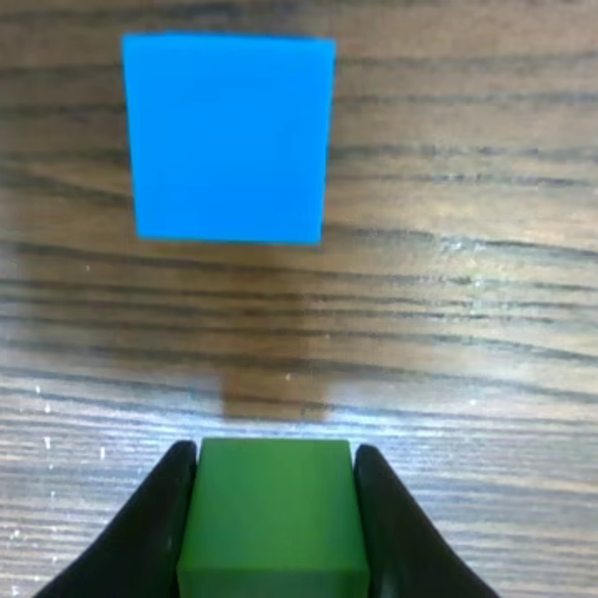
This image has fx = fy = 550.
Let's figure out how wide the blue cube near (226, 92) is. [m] ~0.025m
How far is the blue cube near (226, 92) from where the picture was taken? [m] ~0.068m
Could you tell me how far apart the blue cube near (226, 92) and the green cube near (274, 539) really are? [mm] ~60mm
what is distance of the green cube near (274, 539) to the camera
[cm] ~7.6cm
